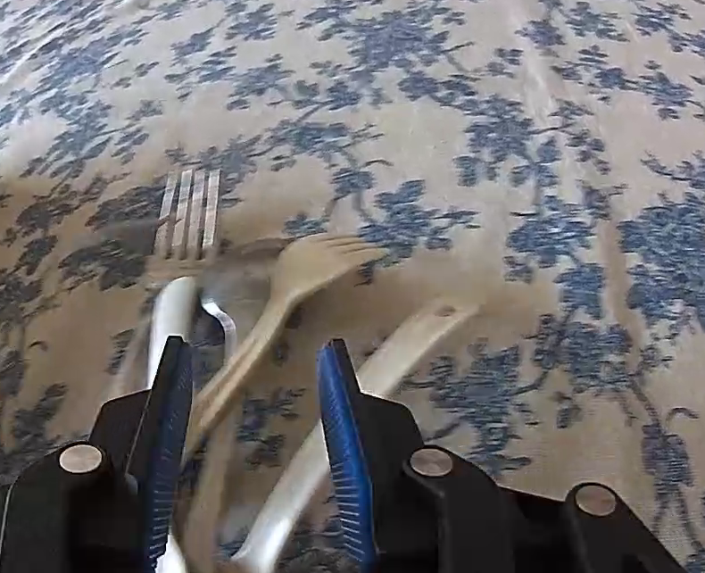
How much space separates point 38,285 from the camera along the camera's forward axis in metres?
0.210

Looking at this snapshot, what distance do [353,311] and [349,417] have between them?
9.5cm

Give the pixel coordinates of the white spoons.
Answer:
(258, 538)

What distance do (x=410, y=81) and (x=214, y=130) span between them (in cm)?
10.5

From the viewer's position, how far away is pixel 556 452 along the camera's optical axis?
0.152 meters

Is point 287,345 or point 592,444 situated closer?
point 592,444

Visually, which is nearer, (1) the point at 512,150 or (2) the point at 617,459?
(2) the point at 617,459

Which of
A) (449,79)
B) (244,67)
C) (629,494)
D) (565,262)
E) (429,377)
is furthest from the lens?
(244,67)

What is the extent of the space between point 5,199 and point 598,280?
285 millimetres

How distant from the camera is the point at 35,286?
0.210 meters

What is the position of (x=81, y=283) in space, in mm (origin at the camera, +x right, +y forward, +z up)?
(-111, 209, -1)

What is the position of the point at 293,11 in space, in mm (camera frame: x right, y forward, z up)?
(-37, 350, 192)

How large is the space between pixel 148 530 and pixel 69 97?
321 mm

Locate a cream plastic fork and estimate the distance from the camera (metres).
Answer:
[289, 296], 0.174 metres

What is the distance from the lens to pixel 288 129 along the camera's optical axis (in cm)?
26.0

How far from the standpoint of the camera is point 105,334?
0.629 feet

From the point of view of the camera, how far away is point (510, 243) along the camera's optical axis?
20.3 cm

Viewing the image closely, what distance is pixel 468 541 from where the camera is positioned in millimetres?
68

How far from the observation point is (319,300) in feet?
0.639
